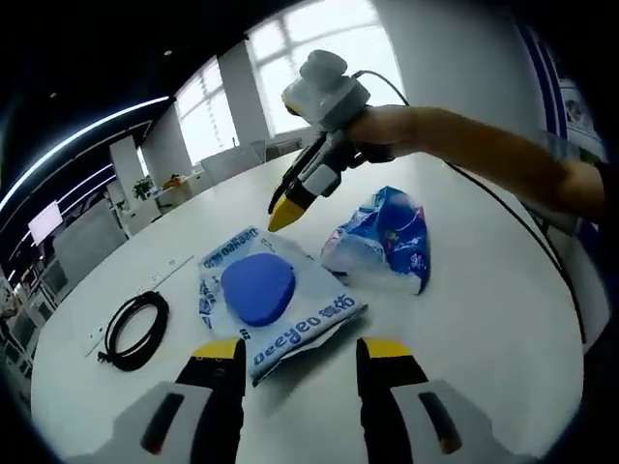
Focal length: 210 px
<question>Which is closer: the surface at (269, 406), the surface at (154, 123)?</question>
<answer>Checking the surface at (269, 406) against the surface at (154, 123), the one with less depth is the surface at (269, 406).</answer>
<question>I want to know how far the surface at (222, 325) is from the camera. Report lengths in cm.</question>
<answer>The image puts the surface at (222, 325) at a depth of 17.4 cm.</answer>
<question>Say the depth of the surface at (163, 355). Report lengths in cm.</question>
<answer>The surface at (163, 355) has a depth from the camera of 15.6 cm.</answer>
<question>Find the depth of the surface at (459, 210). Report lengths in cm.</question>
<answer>From the look of it, the surface at (459, 210) is 25.9 cm from the camera.</answer>
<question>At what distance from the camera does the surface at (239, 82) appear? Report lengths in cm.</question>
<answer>Relative to the camera, the surface at (239, 82) sits at a depth of 209.1 cm.</answer>
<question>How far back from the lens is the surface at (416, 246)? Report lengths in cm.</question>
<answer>The image puts the surface at (416, 246) at a depth of 17.8 cm.</answer>
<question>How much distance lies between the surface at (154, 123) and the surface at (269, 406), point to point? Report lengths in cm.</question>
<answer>The estimated distance from the surface at (269, 406) to the surface at (154, 123) is 634.4 cm.</answer>
